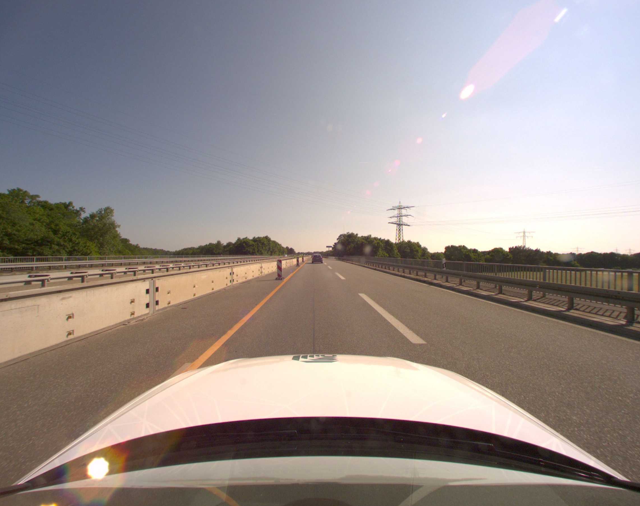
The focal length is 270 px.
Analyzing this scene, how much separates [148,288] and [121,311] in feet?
3.37

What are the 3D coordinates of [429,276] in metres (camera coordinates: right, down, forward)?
(6.66, 1.44, 16.95)

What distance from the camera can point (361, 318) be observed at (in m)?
6.39

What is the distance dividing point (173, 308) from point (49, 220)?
2142 inches

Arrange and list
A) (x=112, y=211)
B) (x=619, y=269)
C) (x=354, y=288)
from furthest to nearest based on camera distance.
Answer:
1. (x=112, y=211)
2. (x=354, y=288)
3. (x=619, y=269)

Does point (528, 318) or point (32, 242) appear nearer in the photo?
point (528, 318)

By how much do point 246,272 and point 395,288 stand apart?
793 centimetres

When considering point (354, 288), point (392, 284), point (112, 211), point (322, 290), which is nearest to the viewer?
point (322, 290)

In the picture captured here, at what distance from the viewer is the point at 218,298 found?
9324 mm

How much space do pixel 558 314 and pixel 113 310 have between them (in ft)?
32.8

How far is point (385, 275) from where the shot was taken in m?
19.0

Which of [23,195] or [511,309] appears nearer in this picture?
[511,309]

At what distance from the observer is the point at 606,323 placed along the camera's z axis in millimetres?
5702

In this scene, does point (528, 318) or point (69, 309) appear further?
point (528, 318)

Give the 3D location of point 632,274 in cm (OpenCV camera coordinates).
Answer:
(755, 50, 690)

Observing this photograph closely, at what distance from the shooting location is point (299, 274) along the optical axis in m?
20.3

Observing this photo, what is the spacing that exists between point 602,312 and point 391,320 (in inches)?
202

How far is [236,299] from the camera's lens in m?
8.94

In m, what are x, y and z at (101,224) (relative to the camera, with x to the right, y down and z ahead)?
(-44.67, -5.68, 54.21)

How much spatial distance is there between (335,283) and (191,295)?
711 cm

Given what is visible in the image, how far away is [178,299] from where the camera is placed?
801cm

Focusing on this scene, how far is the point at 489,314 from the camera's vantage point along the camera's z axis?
695cm

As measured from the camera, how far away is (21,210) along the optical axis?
34.0 metres
